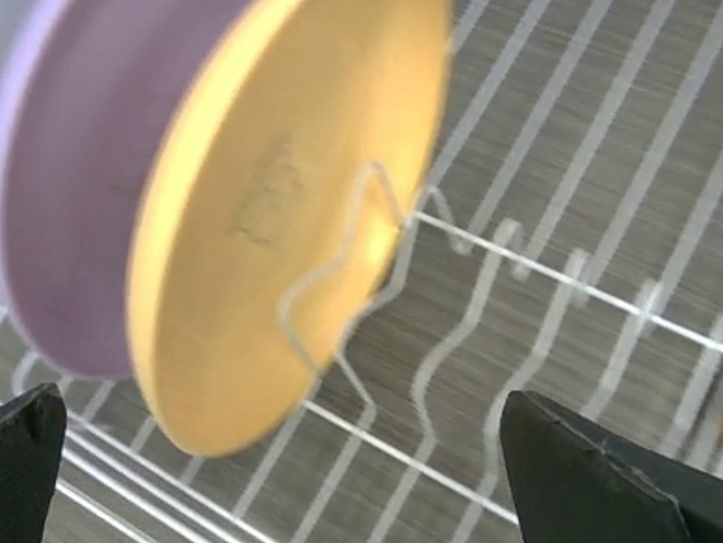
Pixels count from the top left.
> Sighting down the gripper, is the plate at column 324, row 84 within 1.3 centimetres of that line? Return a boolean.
false
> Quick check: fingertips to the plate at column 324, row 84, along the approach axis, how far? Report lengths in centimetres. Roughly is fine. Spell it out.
sixteen centimetres
